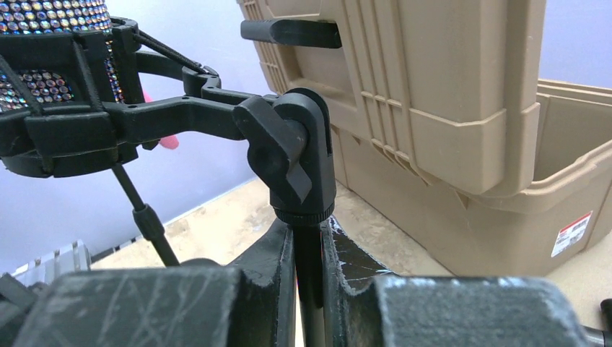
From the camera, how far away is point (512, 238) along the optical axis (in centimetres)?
27.0

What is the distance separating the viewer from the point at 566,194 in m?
0.240

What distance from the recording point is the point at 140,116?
11.0cm

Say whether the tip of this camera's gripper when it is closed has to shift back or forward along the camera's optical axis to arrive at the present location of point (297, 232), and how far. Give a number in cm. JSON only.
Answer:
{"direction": "back", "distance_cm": 4.1}

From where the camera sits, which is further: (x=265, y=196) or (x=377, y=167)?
(x=265, y=196)

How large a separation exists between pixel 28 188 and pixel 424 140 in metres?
0.638

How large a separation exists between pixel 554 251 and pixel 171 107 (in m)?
0.386

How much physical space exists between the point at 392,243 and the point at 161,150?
1.554 ft

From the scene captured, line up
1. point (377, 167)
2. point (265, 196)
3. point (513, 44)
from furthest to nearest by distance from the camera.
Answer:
point (265, 196), point (377, 167), point (513, 44)

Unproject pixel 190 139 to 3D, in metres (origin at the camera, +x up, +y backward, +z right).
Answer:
(0.080, -0.649, -0.253)

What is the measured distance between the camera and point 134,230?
63.3 centimetres

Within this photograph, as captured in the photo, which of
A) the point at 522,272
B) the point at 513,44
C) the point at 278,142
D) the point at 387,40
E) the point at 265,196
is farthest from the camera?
the point at 265,196

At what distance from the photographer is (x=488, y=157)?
0.196 meters

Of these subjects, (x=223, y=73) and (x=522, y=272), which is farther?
(x=223, y=73)

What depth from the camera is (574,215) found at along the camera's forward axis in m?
0.307

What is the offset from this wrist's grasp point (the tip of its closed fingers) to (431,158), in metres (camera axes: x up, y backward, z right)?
(0.040, -0.078, 0.089)

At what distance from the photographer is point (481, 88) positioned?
0.173 m

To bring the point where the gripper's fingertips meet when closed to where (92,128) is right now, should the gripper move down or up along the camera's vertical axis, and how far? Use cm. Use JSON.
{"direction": "up", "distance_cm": 4.3}

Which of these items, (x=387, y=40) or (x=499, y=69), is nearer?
(x=499, y=69)

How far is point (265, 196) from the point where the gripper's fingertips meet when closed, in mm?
481

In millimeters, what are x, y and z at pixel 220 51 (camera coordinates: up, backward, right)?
(256, -634, -186)

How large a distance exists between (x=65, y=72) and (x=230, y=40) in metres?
0.587

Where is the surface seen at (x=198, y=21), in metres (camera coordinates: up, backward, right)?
(0.298, -0.593, -0.216)

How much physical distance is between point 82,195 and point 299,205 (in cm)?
62.7

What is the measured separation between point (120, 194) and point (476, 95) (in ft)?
2.086

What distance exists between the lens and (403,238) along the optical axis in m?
0.452

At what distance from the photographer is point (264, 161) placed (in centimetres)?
9.1
